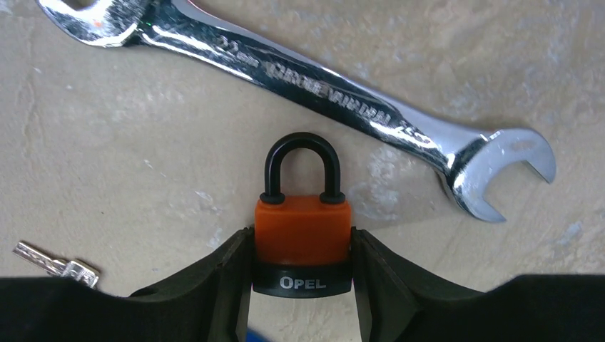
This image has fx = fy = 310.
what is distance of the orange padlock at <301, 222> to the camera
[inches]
Around 5.1 inches.

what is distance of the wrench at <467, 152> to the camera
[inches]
Around 5.4 inches.

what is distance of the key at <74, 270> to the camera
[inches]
Around 6.1 inches.

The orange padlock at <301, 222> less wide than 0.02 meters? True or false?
false

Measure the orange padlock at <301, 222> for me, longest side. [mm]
around 69 millimeters

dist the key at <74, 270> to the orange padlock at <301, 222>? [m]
About 0.122 meters apart.

